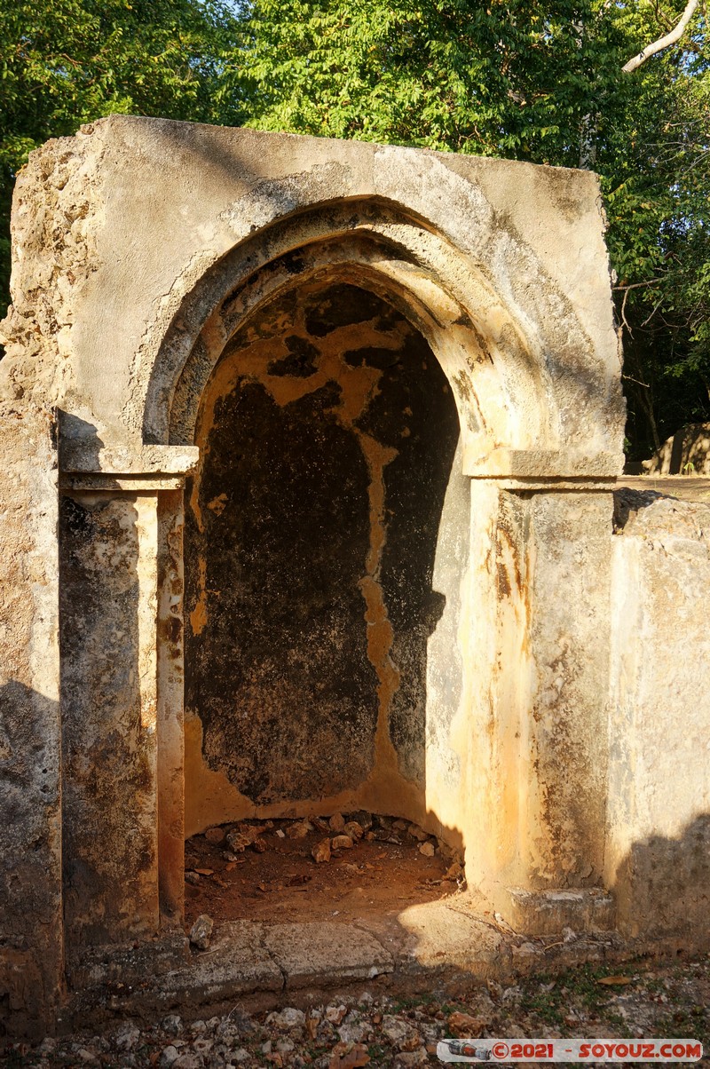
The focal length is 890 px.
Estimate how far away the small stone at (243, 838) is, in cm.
495.3
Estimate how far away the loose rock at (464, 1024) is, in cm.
334.2
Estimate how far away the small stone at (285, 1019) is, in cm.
330.3
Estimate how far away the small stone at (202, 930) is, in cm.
352.5
